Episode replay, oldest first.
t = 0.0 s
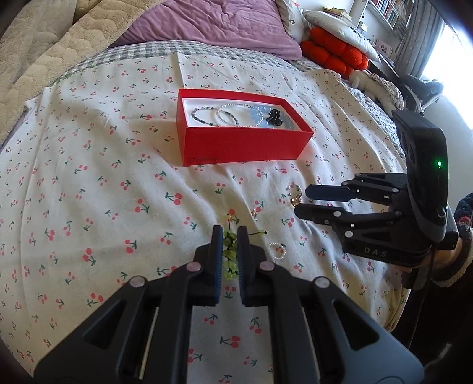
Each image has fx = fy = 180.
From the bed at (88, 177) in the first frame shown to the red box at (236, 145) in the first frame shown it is 7.1in.
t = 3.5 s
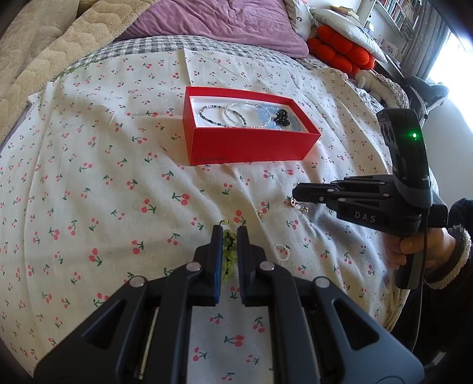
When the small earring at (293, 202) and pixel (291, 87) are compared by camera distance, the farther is pixel (291, 87).
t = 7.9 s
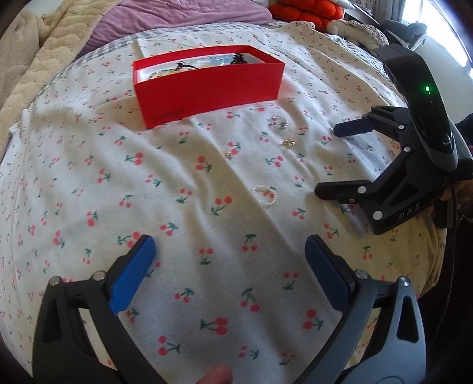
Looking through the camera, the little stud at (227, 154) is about 6.4in away.
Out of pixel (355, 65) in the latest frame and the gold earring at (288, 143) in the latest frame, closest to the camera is the gold earring at (288, 143) in the latest frame.
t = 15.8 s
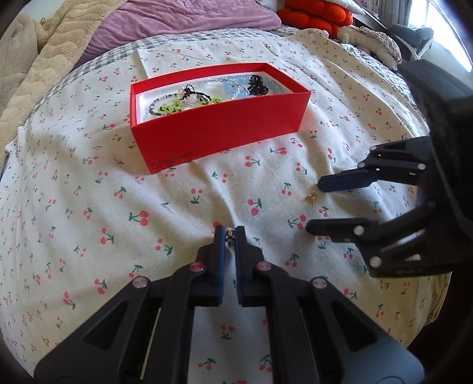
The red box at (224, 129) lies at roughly 6.2in from the camera.
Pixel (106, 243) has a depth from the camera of 4.6in.
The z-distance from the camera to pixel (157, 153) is 5.8in.
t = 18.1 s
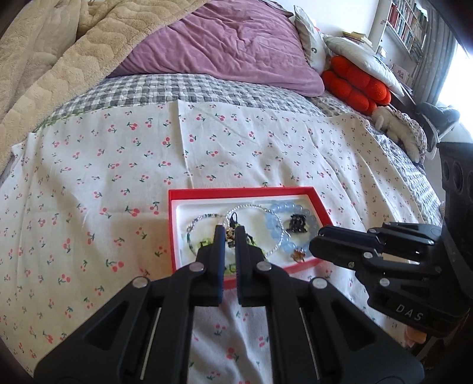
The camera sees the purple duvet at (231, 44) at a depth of 17.4in.
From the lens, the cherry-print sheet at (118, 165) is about 8.8in away.
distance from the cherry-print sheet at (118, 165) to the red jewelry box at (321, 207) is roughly 10.9in
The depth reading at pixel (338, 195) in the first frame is 6.9in.
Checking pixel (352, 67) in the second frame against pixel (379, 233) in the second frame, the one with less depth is pixel (379, 233) in the second frame.
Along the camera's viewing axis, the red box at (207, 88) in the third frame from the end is 6.8in out.
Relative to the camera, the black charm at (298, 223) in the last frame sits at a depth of 7.4in.
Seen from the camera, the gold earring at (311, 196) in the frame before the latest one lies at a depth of 6.1in.
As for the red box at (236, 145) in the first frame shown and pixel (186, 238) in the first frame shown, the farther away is the red box at (236, 145) in the first frame shown.
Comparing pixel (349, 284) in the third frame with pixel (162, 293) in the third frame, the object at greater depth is pixel (162, 293) in the third frame.
